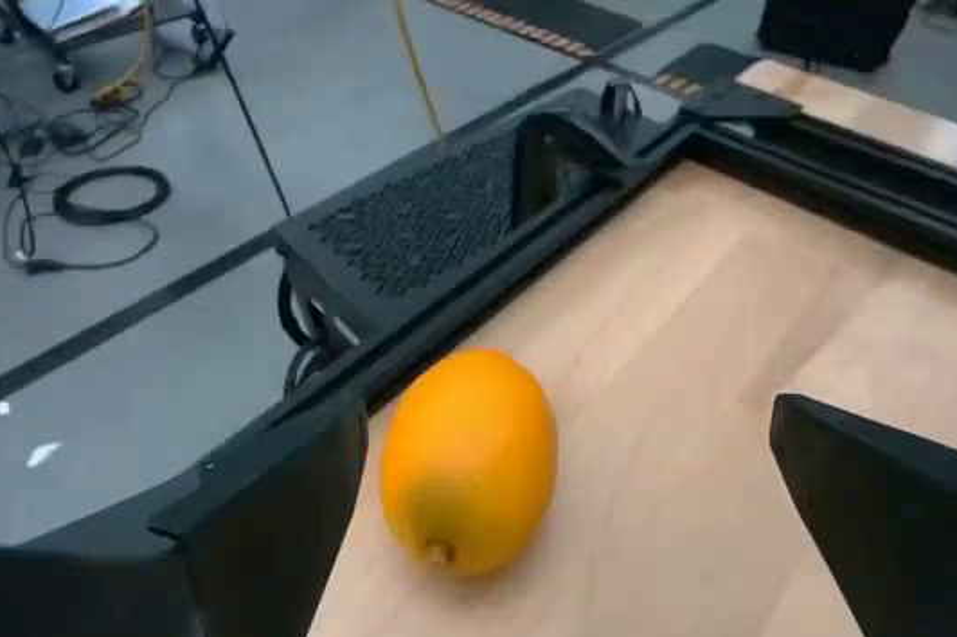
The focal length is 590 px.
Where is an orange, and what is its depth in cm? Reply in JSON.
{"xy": [470, 438], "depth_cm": 17.4}
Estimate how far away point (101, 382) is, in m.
1.291
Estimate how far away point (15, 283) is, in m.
1.492
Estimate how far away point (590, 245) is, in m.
0.315
